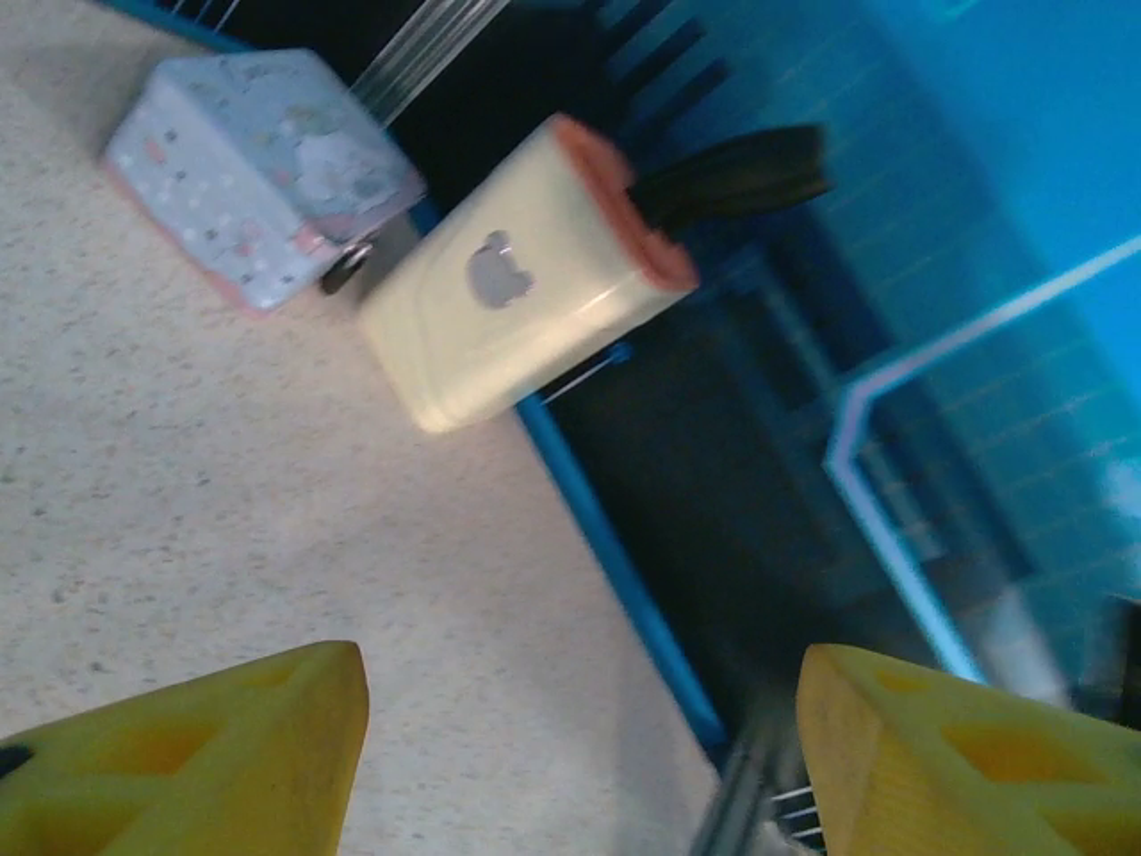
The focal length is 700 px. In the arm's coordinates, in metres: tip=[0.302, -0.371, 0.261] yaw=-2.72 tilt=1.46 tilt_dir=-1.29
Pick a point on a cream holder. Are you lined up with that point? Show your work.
Cream holder: at (517, 286)
Going straight down, the gripper lands: below the image
Gap right in the image ~ 0.063 m
Gap up in the image ~ 0.354 m
Image right, in the arm's axes = (cos(yaw), sin(yaw)) = (cos(-2.72), sin(-2.72)) = (-0.912, -0.409)
Image up, in the arm's axes = (-sin(yaw), cos(yaw)) = (0.409, -0.912)
Move = gap right * image right + gap up * image up = 0.063 * (-0.912, -0.409) + 0.354 * (0.409, -0.912) = (0.087, -0.349) m
Goal = tip + move = (0.302, -0.371) + (0.087, -0.349) = (0.389, -0.720) m
Length of the move = sqrt(0.087**2 + (-0.349)**2) = 0.360 m
Lined up (within 0.02 m)? 0.360 >= 0.02, so no
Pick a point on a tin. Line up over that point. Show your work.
Tin: at (250, 159)
Going straight down, the gripper lands: below the image
Gap right in the image ~ -0.094 m
Gap up in the image ~ 0.333 m
Image right, in the arm's axes = (cos(yaw), sin(yaw)) = (cos(-2.72), sin(-2.72)) = (-0.912, -0.409)
Image up, in the arm's axes = (-sin(yaw), cos(yaw)) = (0.409, -0.912)
Move = gap right * image right + gap up * image up = -0.094 * (-0.912, -0.409) + 0.333 * (0.409, -0.912) = (0.222, -0.265) m
Goal = tip + move = (0.302, -0.371) + (0.222, -0.265) = (0.524, -0.636) m
Length of the move = sqrt(0.222**2 + (-0.265)**2) = 0.346 m
Lined up before moving (within 0.02 m)? 0.346 >= 0.02, so no
